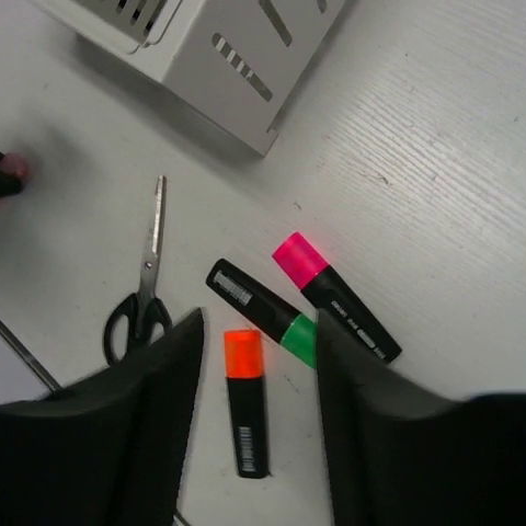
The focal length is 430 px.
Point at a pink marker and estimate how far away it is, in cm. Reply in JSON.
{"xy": [300, 260], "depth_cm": 29.0}
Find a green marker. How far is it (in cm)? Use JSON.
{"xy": [249, 296], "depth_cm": 30.4}
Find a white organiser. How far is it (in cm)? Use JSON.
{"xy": [231, 57], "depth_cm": 22.1}
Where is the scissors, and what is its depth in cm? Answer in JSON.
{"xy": [144, 311], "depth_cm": 34.2}
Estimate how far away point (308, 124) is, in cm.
30.3
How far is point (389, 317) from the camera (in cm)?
28.4
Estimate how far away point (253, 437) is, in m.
0.30
